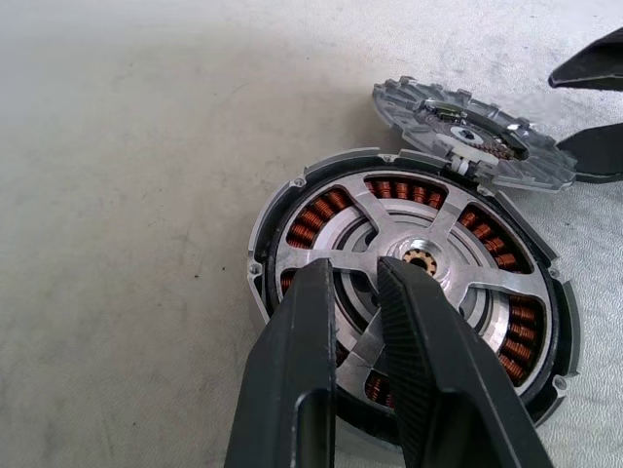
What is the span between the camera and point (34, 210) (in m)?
0.136

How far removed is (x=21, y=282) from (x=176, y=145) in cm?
7.7

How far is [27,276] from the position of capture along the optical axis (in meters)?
0.121

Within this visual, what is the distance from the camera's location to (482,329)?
0.350 ft

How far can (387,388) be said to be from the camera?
0.279 ft

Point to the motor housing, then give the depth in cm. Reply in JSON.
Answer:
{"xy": [455, 285], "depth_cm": 10.7}

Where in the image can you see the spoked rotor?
(422, 263)

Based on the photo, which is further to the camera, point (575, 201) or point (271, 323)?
point (575, 201)

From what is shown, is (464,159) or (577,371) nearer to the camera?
(577,371)

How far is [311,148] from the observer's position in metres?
0.172

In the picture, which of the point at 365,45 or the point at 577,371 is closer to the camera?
the point at 577,371

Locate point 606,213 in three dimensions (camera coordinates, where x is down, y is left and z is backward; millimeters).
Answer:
(-10, -128, -164)

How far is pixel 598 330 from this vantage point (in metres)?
0.130

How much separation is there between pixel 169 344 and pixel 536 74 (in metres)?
0.246

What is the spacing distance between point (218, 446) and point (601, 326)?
13.0 cm

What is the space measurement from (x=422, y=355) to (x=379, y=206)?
6.6 centimetres

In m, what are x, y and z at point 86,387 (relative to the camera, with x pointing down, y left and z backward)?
(0.041, 0.062, -0.104)

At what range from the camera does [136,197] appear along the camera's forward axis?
0.145 m

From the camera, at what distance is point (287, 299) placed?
7.6 cm
